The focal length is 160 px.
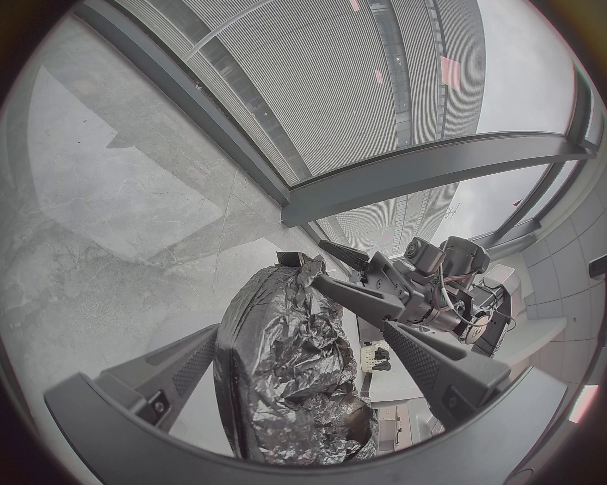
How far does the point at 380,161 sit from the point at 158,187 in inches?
26.94

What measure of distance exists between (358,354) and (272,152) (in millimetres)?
2137

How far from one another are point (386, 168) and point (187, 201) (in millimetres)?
628

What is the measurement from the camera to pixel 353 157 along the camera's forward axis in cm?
58.7

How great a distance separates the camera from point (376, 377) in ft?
4.96

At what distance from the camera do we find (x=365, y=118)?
1.435 feet

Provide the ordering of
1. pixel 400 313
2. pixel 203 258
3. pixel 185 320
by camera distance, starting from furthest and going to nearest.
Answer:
pixel 203 258
pixel 185 320
pixel 400 313

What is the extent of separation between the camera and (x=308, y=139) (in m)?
0.53

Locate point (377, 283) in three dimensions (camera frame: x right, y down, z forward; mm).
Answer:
(86, 48, 178)

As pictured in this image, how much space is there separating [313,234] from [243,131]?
630 millimetres

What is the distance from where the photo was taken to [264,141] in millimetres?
534

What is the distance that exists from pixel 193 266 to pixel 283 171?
20.38 inches

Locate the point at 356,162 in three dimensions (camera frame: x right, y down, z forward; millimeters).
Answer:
(213, -322, 594)

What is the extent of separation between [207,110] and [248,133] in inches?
6.69

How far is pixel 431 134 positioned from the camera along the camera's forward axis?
0.46 meters

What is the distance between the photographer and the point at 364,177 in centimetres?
55.7

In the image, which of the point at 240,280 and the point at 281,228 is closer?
the point at 240,280

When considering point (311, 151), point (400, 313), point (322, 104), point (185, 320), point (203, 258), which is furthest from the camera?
point (311, 151)

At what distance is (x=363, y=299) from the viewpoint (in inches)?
4.61

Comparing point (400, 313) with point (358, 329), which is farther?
point (358, 329)

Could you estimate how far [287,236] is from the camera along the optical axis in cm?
67.9

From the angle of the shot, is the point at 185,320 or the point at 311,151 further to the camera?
the point at 311,151

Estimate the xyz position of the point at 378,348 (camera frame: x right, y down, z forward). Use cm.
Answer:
(84.8, 119.1, 153.7)
